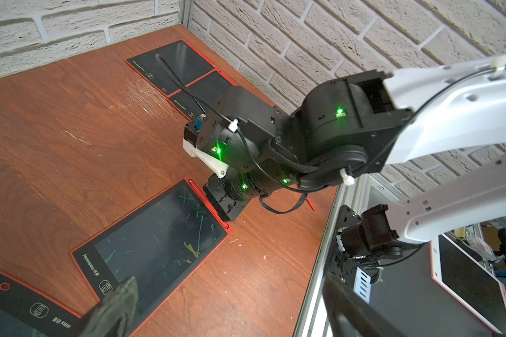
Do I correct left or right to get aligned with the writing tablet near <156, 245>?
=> My answer: left.
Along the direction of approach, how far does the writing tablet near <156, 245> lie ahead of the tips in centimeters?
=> It's 17.3 cm.
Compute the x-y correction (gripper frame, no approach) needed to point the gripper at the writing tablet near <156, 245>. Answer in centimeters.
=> Move the gripper 12.8 cm left and 15.7 cm down.
